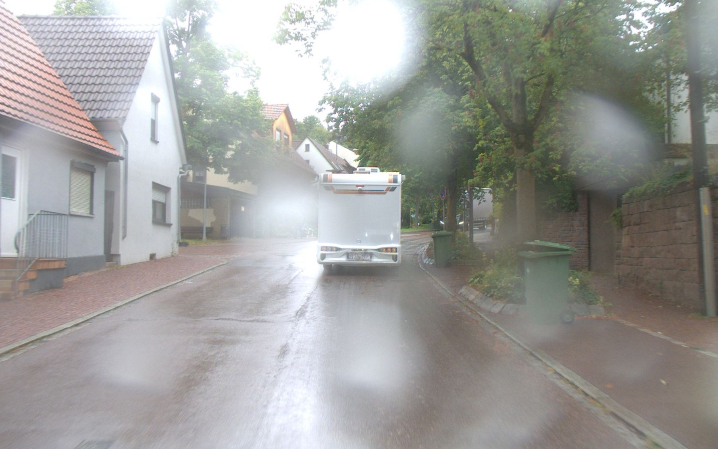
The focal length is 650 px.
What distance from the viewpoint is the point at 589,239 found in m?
20.9

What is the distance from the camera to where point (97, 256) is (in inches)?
623

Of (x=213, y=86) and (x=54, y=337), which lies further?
(x=213, y=86)

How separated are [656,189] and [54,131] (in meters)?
12.0

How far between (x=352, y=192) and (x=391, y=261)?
6.48ft

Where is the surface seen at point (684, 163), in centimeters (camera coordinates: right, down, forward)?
(601, -107, 1196)

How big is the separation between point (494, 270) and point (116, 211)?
10.2 meters

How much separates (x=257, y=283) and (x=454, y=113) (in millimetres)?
9045

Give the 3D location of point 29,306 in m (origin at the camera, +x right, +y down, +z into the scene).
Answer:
(-5.25, 1.24, 10.44)

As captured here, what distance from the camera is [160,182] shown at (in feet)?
67.2

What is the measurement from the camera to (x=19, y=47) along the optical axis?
50.8 feet

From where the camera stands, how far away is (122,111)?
17.3 meters

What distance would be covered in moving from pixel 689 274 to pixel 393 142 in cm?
1472

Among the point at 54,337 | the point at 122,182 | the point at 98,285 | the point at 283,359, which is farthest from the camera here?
the point at 122,182

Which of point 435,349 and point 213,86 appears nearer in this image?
point 435,349

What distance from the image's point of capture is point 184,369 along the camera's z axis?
21.6ft

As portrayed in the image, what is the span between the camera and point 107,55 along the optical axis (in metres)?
18.8

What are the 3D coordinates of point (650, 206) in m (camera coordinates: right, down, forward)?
(5.74, -0.33, 12.79)

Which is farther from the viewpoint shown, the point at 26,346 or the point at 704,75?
the point at 704,75

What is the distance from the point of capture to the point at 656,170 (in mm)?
13303

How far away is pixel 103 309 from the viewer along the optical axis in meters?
10.6

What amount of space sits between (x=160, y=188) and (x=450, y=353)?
15.7 metres

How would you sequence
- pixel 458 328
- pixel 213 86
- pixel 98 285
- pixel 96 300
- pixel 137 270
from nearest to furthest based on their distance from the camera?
pixel 458 328
pixel 96 300
pixel 98 285
pixel 137 270
pixel 213 86
